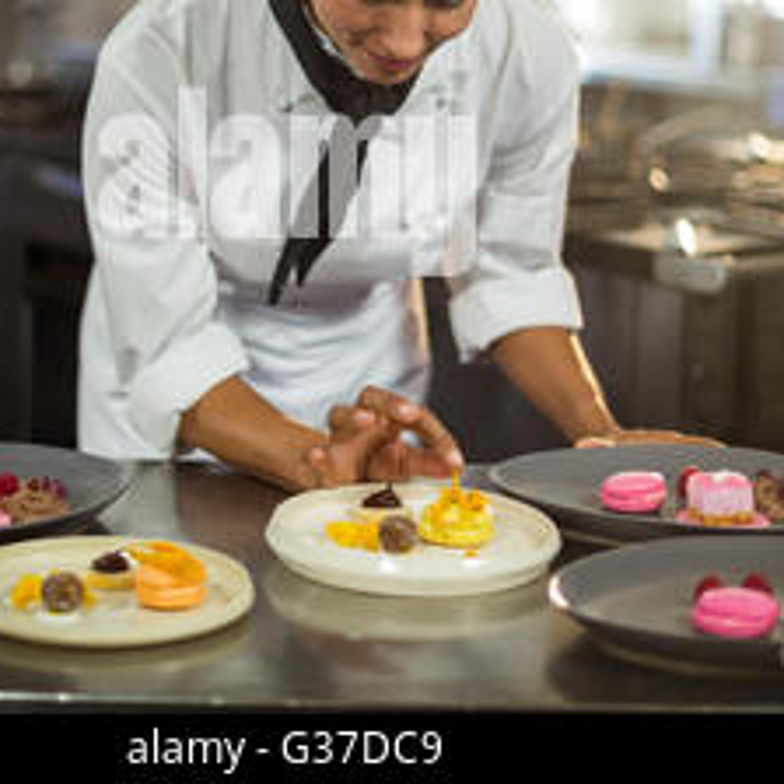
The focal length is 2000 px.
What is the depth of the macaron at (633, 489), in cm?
169.4
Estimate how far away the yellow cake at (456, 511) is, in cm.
158.8
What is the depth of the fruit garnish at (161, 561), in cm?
147.0
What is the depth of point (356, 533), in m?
1.598
